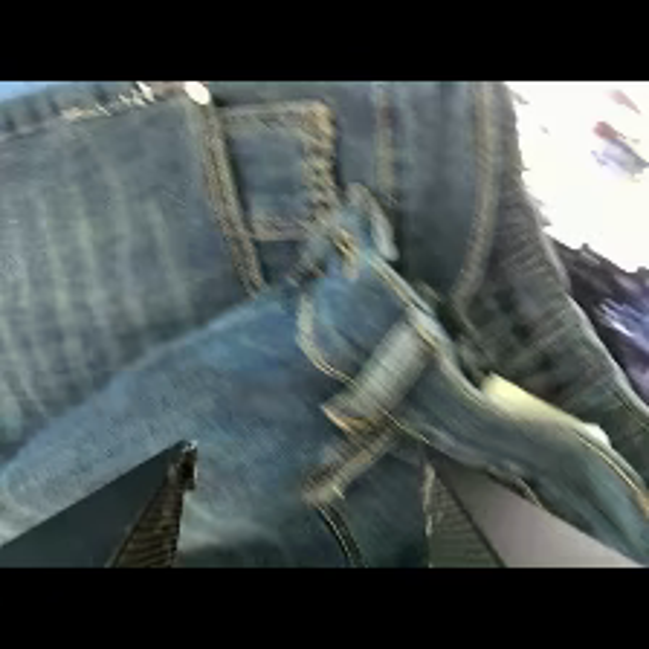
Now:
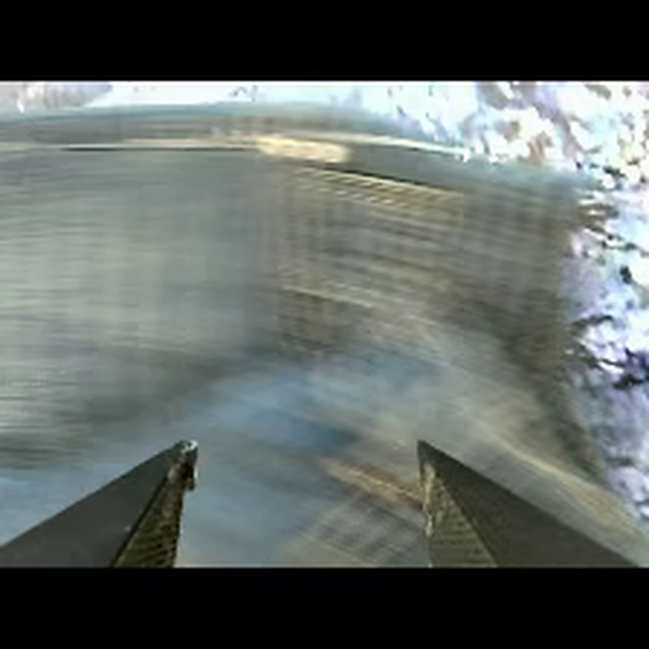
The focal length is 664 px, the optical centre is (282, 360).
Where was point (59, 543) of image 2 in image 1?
on the gripper
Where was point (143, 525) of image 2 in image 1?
on the gripper
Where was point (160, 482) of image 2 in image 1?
on the gripper
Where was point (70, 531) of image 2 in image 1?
on the gripper
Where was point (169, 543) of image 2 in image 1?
on the gripper
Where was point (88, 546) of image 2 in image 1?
on the gripper
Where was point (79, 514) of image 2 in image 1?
on the gripper
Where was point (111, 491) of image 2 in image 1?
on the gripper
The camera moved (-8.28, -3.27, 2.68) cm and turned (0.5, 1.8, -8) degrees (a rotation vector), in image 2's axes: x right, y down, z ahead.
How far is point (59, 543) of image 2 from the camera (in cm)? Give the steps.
In image 1: it moves with the camera, so can't triangulate
Depth by eye ≈ 10.8 cm
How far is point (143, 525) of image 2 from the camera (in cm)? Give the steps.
In image 1: it moves with the camera, so can't triangulate
Depth by eye ≈ 12.9 cm
